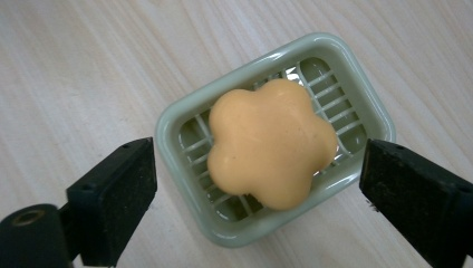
Query: Find the depth of the orange flower-shaped soap seen at (x=274, y=141). A rough figure will do.
Result: 112 mm.
Query: For a two-finger grasp, how wide is the orange flower-shaped soap seen at (x=274, y=141)? A rough figure will do.
Result: 59 mm.
